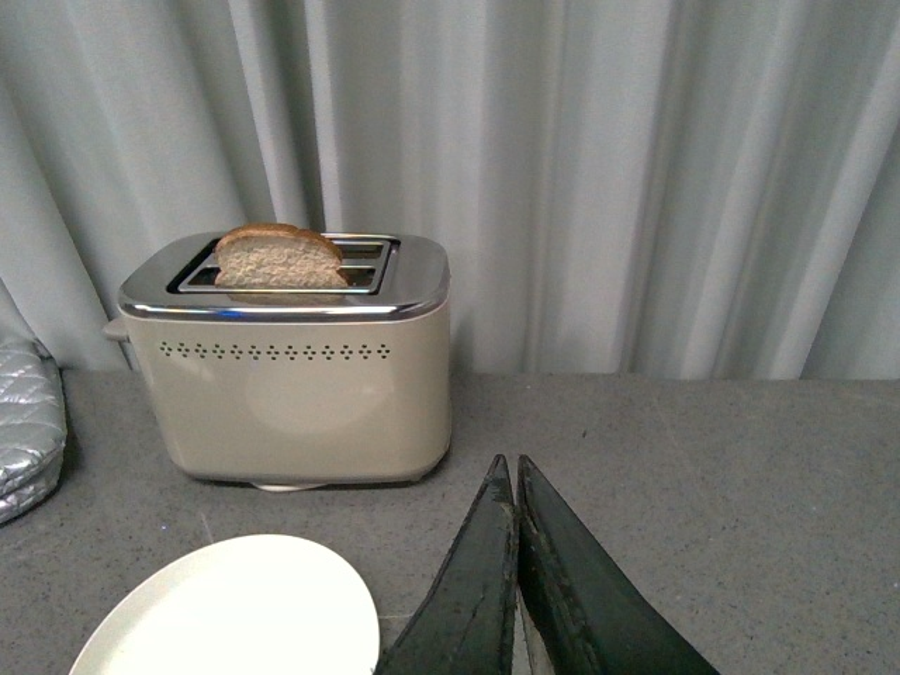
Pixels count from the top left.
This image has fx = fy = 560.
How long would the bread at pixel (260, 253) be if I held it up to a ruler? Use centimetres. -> Roughly 9.0 centimetres at its longest.
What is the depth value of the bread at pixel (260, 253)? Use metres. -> It's about 0.401 metres away.
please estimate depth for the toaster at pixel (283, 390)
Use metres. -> 0.422 metres from the camera.
